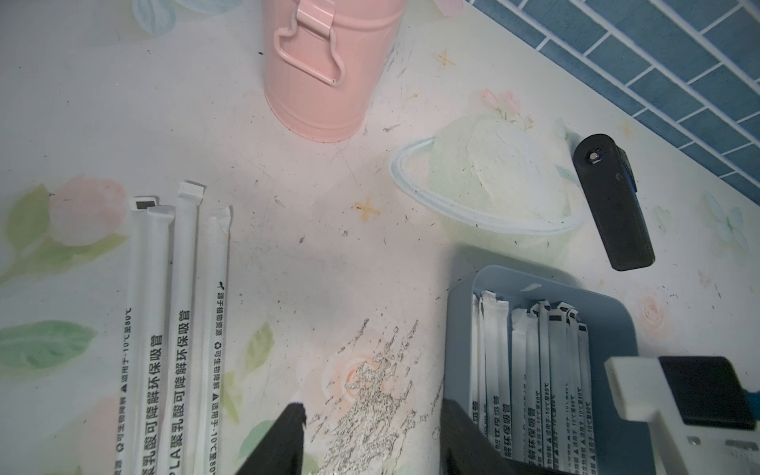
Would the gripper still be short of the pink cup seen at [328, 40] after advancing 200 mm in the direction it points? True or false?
false
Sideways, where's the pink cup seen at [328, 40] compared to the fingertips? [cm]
left 2.4 cm
